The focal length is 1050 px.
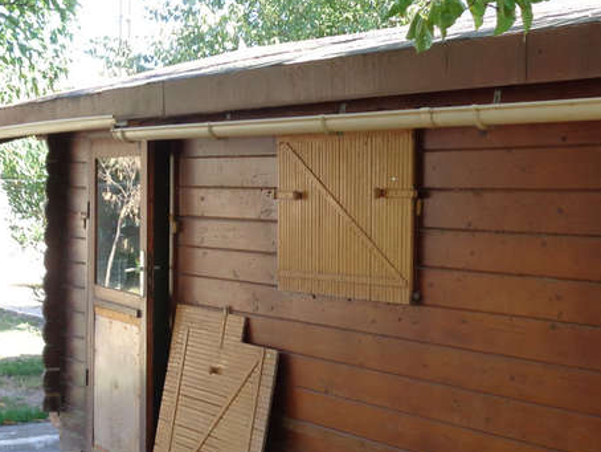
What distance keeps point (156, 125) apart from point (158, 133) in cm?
21

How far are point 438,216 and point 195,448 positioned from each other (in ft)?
7.83

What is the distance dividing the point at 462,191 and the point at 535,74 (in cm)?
94

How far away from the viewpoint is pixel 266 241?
6.19m

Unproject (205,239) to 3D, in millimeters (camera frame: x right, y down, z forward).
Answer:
(-602, 90, 6769)

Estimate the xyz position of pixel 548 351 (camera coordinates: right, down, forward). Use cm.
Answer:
(106, 54, 441)

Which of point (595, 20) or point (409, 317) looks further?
point (409, 317)

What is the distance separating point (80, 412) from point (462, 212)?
4.47 m

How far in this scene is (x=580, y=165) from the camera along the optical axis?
170 inches

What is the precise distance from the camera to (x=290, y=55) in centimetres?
629

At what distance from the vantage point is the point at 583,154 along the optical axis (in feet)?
14.2

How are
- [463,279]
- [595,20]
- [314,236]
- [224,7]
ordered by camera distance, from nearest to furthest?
[595,20] → [463,279] → [314,236] → [224,7]

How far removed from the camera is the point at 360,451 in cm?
547

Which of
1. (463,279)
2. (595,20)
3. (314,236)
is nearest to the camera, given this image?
(595,20)

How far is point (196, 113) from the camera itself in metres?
6.32

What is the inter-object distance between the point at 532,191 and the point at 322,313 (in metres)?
1.63

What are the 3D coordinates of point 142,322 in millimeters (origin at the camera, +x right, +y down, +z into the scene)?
(-1073, 661, 7172)

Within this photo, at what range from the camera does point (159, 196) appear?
7090 mm

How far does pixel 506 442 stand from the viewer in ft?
15.1

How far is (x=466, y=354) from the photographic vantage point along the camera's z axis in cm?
484

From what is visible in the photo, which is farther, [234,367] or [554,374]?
[234,367]

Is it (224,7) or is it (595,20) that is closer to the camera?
(595,20)

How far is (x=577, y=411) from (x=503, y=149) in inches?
47.7
